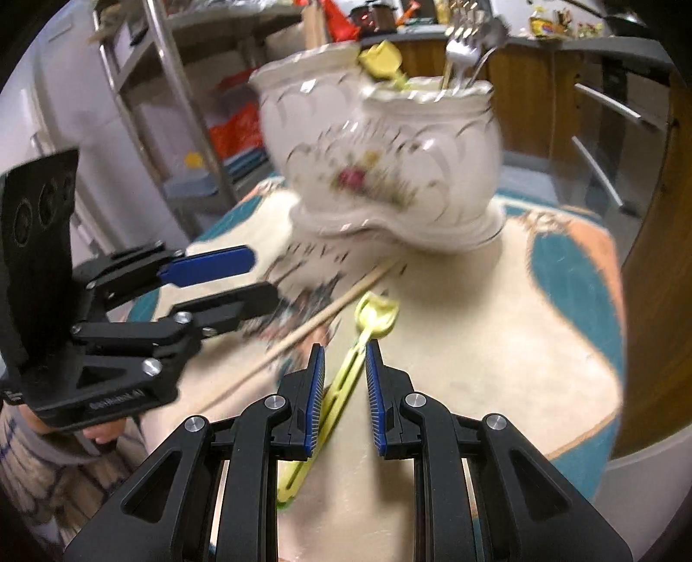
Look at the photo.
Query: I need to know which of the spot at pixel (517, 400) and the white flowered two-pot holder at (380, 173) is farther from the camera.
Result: The white flowered two-pot holder at (380, 173)
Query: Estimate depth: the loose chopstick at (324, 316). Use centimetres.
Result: ~17.5 centimetres
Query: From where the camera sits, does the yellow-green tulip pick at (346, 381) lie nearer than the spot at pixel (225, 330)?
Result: No
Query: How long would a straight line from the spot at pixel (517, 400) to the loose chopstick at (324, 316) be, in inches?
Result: ~5.1 inches
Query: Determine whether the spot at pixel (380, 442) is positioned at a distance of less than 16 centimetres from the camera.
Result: Yes
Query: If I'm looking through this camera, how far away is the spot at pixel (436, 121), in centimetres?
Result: ~11.2 centimetres
